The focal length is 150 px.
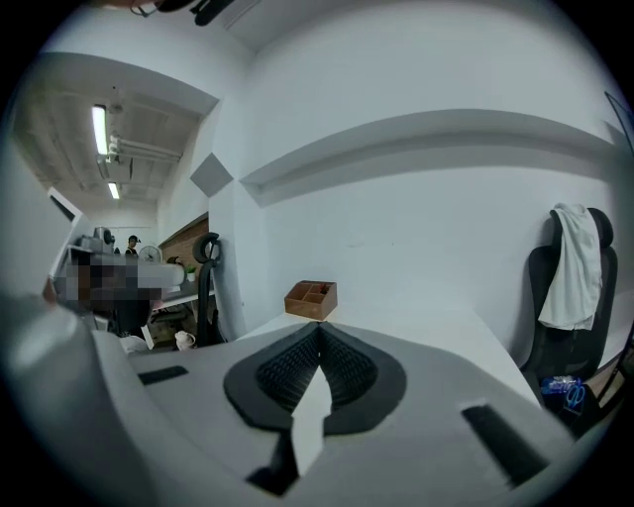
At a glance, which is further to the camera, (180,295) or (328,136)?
(180,295)

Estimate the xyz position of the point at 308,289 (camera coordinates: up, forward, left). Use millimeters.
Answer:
(-192, 712, 44)

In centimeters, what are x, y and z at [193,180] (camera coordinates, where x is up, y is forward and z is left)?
(52.7, 87.8, 93.6)

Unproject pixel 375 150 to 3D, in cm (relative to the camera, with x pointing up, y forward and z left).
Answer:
(46.0, 58.4, -26.7)

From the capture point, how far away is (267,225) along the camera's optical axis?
36.67 inches

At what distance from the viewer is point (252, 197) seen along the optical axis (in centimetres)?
90.3

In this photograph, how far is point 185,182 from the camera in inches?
62.62

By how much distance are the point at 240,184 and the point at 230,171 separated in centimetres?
10.0

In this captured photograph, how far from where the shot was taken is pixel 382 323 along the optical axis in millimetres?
511

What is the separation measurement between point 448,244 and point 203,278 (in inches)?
43.57

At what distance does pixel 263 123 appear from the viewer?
69.3 cm

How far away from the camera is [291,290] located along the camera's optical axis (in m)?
0.71

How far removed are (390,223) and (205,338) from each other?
105.0 centimetres

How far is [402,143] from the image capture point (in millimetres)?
523

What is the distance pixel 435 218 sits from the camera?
492 mm

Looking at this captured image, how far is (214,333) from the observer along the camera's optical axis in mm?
718

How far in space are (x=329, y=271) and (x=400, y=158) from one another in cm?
61.5

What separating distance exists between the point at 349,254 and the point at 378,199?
27.9 cm

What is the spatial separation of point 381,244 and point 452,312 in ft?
1.36

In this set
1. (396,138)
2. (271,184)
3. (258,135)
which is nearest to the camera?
(396,138)

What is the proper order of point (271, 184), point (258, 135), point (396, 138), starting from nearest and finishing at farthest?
point (396, 138) < point (258, 135) < point (271, 184)

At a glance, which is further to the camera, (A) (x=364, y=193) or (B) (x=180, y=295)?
(B) (x=180, y=295)

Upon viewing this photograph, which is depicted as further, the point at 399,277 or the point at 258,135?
the point at 258,135
